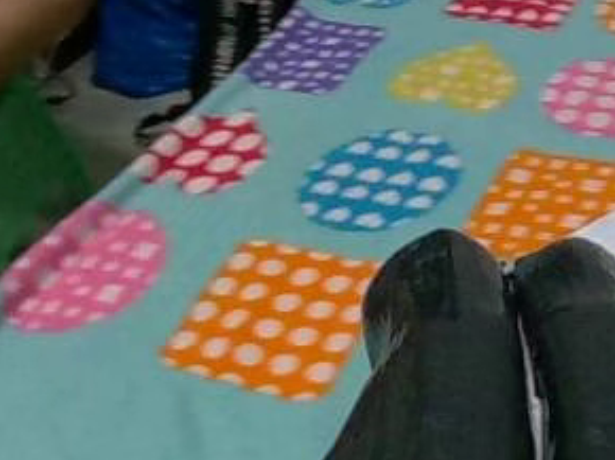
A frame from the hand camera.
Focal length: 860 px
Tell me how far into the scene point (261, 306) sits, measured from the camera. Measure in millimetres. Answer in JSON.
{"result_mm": 632}
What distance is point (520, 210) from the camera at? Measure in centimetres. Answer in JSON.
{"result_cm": 66}
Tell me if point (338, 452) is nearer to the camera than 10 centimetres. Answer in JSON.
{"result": true}
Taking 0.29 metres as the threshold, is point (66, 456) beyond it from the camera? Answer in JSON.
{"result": true}
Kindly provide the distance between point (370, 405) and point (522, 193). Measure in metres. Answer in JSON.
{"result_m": 0.63}
